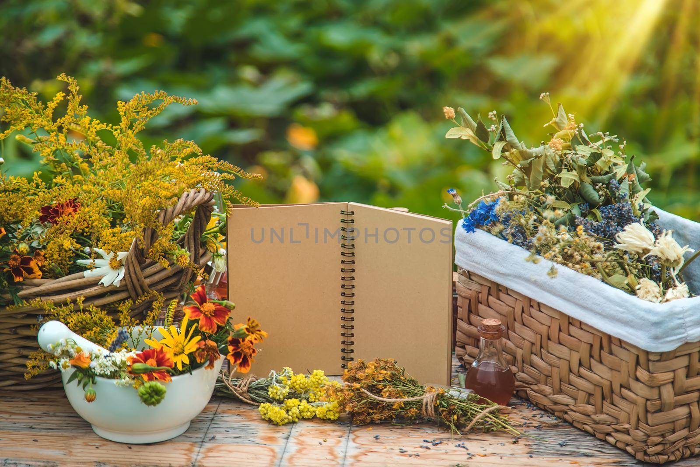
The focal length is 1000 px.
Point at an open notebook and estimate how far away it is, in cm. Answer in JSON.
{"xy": [343, 286], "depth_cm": 122.8}
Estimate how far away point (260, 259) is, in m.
1.22
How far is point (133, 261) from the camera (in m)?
1.10
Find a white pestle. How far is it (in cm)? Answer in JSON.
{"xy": [61, 333], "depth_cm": 105.5}
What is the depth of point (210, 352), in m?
1.06
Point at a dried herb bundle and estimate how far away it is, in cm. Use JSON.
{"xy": [411, 399], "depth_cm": 110.8}
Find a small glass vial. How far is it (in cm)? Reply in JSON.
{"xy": [491, 366], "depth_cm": 115.0}
